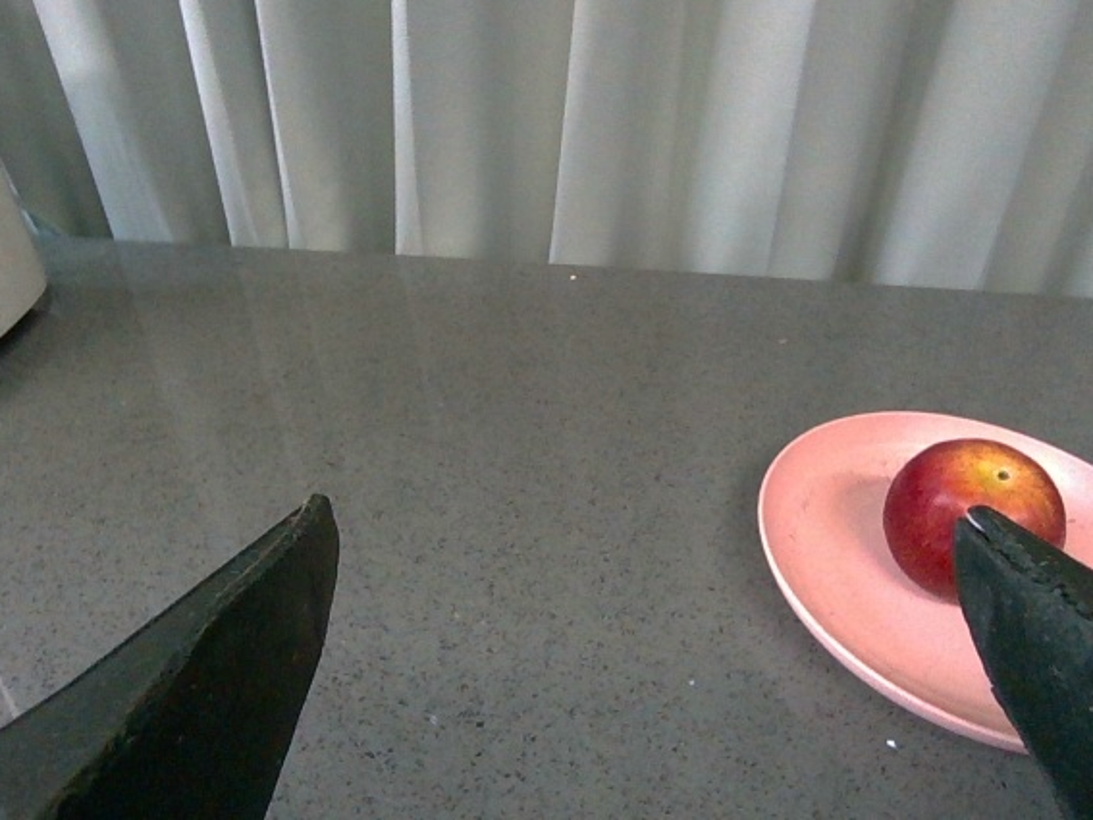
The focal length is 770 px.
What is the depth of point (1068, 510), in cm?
43.5
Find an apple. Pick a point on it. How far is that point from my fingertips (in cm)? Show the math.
Where the fingertips would meet: at (634, 530), depth ~ 10.2 cm
Apple: at (951, 477), depth ~ 36.6 cm
Forward = object depth - fingertip depth = 36.6 - 10.2 = 26.4 cm
Right of the fingertips ~ 17.5 cm
Down from the fingertips ~ 3.1 cm
Straight-line distance = sqrt(forward**2 + right**2 + down**2) = sqrt(26.4**2 + 17.5**2 + 3.1**2) = 31.8 cm
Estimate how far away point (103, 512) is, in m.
0.446
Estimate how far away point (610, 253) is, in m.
0.730
